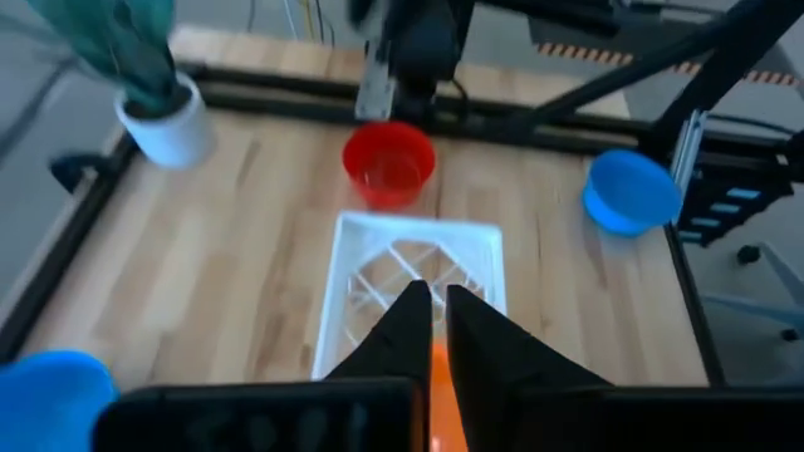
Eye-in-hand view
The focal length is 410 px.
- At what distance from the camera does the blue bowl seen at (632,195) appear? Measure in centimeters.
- Roughly 55.4 cm from the viewpoint.
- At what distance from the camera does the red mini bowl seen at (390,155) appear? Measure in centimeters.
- Roughly 56.6 cm from the viewpoint.
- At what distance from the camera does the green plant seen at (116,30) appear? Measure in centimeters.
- Roughly 39.9 cm from the viewpoint.
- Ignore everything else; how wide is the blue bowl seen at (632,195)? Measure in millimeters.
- About 120 mm.
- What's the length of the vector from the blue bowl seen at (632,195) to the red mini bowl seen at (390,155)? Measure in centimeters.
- 33.8 cm
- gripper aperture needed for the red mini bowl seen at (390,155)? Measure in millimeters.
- About 115 mm across.
